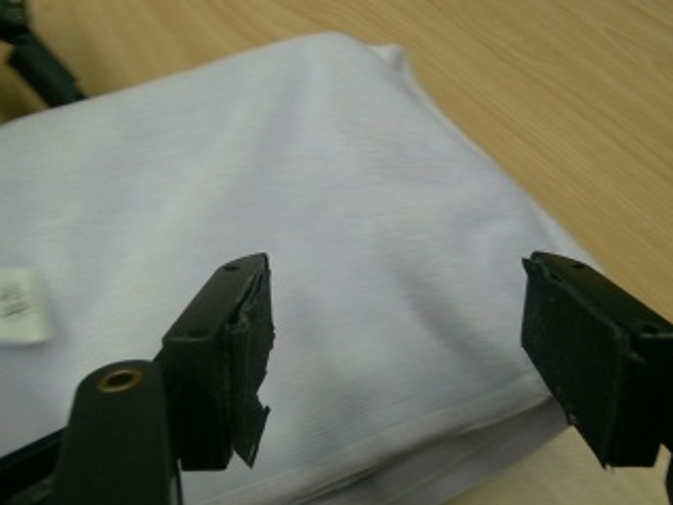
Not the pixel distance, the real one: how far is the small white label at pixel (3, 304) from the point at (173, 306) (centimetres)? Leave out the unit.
5.8

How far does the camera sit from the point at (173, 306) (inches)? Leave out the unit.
6.6

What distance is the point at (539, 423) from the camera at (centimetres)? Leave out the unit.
14.7

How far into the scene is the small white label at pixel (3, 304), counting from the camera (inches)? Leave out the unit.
6.4

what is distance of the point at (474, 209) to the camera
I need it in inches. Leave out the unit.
7.3

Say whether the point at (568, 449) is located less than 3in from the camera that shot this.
no

